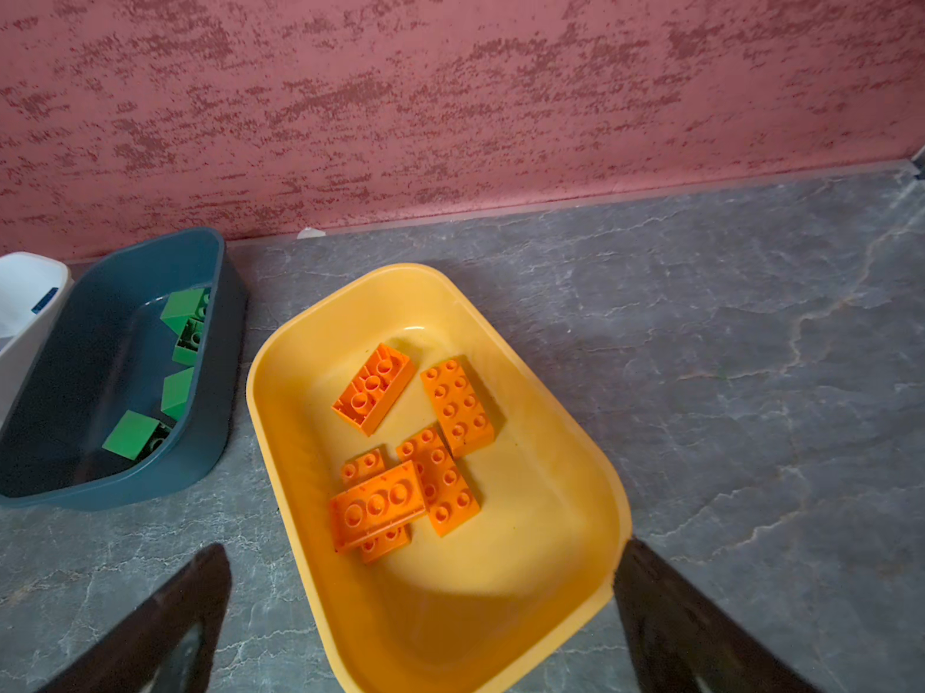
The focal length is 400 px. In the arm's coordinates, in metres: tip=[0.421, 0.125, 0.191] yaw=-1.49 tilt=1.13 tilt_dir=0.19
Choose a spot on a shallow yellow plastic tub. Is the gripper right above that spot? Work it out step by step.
Shallow yellow plastic tub: at (437, 623)
Where the gripper would land: (481, 623)
Offset right in the image ≈ -0.026 m
Offset up in the image ≈ 0.001 m
Image right, in the arm's axes = (cos(yaw), sin(yaw)) = (cos(-1.49), sin(-1.49)) = (0.081, -0.997)
Image up, in the arm's axes = (-sin(yaw), cos(yaw)) = (0.997, 0.081)
Move = offset right × image right + offset up × image up = -0.026 × (0.081, -0.997) + 0.001 × (0.997, 0.081) = (-0.001, 0.026) m
Goal = tip + move = (0.421, 0.125) + (-0.001, 0.026) = (0.420, 0.151) m
Distance to move = √((-0.001)² + 0.026²) = 0.026 m
Lined up (within 0.02 m)? 0.026 ≥ 0.02, so no
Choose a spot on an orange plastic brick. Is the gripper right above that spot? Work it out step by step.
Orange plastic brick: at (468, 432)
Where the gripper would land: (481, 623)
Offset right in the image ≈ 0.004 m
Offset up in the image ≈ 0.101 m
Image right, in the arm's axes = (cos(yaw), sin(yaw)) = (cos(-1.49), sin(-1.49)) = (0.081, -0.997)
Image up, in the arm's axes = (-sin(yaw), cos(yaw)) = (0.997, 0.081)
Move = offset right × image right + offset up × image up = 0.004 × (0.081, -0.997) + 0.101 × (0.997, 0.081) = (0.101, 0.004) m
Goal = tip + move = (0.421, 0.125) + (0.101, 0.004) = (0.522, 0.129) m
Distance to move = √(0.101² + 0.004²) = 0.101 m
Lined up (within 0.02 m)? 0.101 ≥ 0.02, so no
